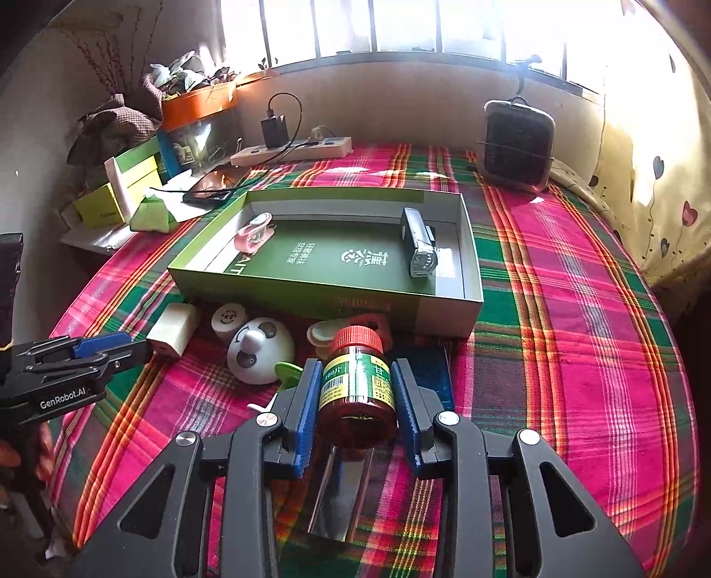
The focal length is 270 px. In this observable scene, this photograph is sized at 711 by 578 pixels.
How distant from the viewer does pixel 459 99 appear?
42.5 centimetres

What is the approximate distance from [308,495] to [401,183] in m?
0.362

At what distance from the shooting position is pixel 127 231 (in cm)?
38.0

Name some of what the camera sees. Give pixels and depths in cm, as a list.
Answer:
- black torch (417, 242): 19.7 cm
- pink clip (255, 234): 25.1 cm
- small black heater (517, 145): 28.9 cm
- open green box (310, 298): 17.2 cm
- shiny flat strip (342, 494): 11.0 cm
- brown pill bottle (357, 391): 9.6 cm

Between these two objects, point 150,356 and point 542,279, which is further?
point 542,279

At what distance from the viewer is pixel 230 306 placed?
18.1cm

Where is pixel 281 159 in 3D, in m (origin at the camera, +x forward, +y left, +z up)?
(0.473, 0.141, 0.270)

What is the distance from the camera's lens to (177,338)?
0.538 ft

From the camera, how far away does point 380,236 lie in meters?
0.253

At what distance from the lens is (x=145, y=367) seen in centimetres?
16.7

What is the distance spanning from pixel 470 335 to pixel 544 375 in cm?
6.0

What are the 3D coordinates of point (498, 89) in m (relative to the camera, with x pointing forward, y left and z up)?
(0.374, -0.295, 0.424)

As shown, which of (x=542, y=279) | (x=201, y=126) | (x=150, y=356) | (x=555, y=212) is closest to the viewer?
(x=150, y=356)

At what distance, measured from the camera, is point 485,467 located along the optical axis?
0.055 m

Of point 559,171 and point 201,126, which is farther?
point 201,126

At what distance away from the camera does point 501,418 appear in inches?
5.02

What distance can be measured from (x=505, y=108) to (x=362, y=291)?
34.9 centimetres

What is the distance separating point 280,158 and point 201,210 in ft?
0.694
